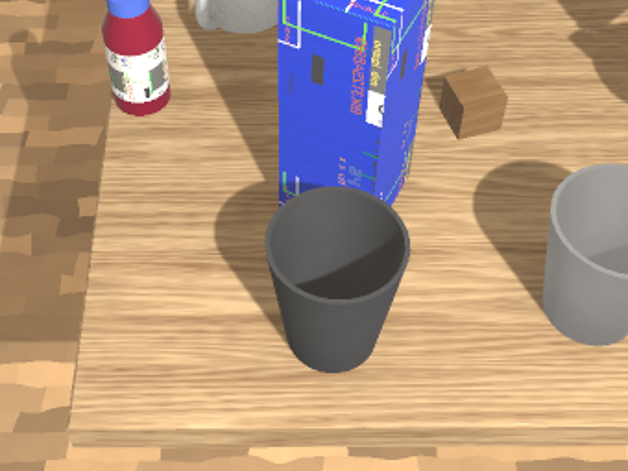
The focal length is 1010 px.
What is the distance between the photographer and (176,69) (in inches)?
31.01

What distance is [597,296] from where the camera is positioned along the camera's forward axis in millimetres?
594

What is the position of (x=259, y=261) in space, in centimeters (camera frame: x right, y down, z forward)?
(-3.7, 1.7, 68.0)

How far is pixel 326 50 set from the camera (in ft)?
1.861

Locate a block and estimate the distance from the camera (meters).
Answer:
[473, 102], 0.724 meters

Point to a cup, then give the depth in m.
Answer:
(335, 263), 0.638 m

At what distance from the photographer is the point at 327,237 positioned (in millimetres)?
621

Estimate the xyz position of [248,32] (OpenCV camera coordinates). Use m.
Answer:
(-0.053, -0.166, 0.813)

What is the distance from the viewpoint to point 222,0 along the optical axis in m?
0.791

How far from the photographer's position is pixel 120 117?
0.756 metres

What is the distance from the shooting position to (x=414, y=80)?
0.628 m

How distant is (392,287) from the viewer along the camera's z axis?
55.7cm

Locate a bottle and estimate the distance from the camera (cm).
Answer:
(135, 48), 70.1 cm
